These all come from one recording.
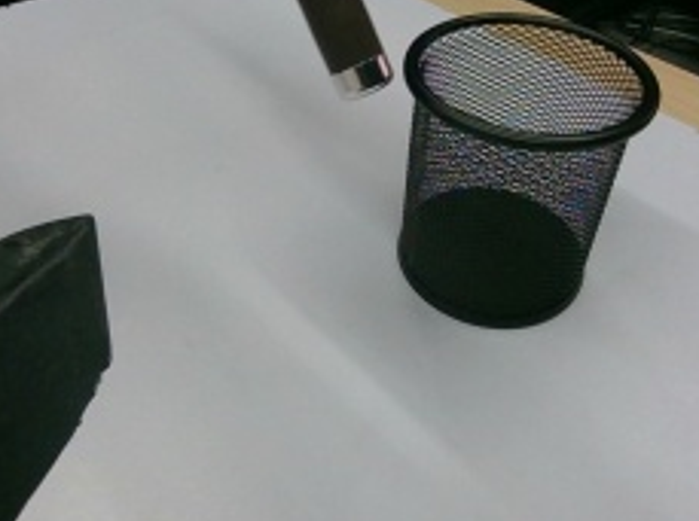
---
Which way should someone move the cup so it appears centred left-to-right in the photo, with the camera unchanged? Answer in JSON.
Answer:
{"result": "left"}
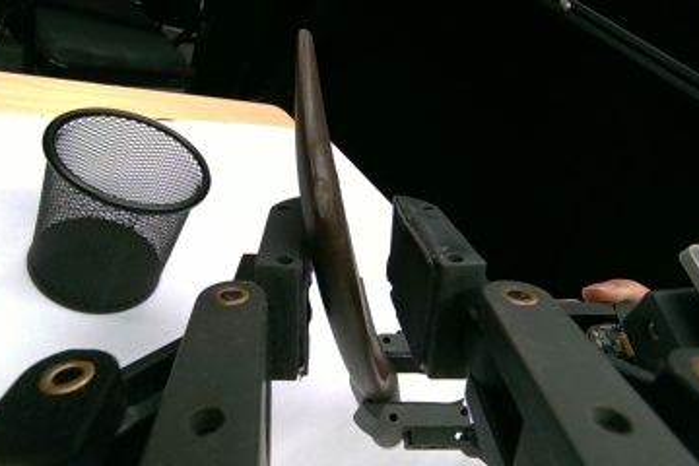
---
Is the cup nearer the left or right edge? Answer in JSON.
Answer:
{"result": "left"}
